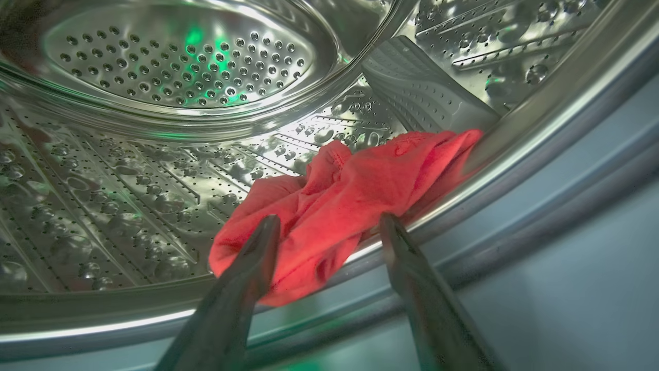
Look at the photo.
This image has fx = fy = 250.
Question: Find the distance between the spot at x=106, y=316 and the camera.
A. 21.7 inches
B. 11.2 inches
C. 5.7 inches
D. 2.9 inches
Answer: C

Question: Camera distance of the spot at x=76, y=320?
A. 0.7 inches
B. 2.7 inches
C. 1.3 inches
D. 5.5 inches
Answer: D

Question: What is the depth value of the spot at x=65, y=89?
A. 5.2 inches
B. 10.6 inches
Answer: B

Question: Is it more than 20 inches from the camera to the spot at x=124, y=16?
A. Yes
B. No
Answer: B

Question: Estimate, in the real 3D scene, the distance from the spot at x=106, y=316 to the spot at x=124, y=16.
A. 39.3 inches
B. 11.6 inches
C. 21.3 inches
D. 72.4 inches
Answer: B

